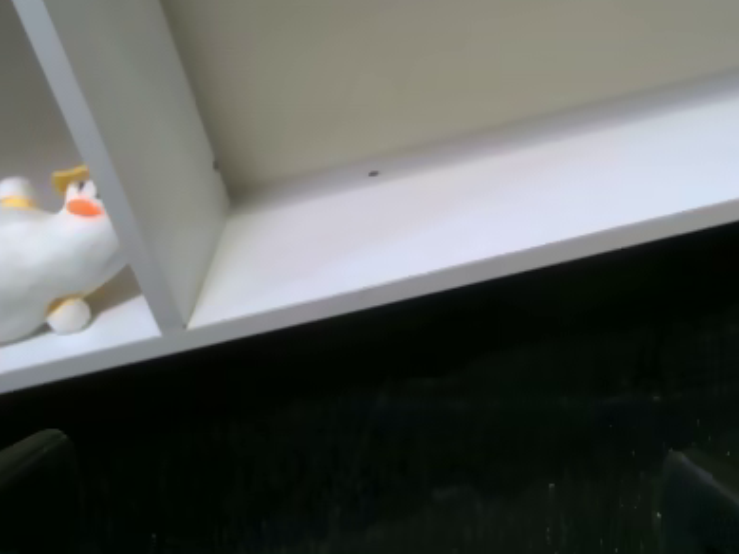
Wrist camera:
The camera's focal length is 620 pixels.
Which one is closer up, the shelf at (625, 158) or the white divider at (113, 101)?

the white divider

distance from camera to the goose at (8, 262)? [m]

0.322m

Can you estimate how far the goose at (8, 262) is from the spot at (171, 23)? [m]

0.200m

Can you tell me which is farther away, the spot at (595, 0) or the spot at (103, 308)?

the spot at (595, 0)

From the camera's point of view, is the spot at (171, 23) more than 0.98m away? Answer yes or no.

no

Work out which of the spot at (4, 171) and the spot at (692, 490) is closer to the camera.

the spot at (692, 490)

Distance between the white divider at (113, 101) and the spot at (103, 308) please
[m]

0.127m

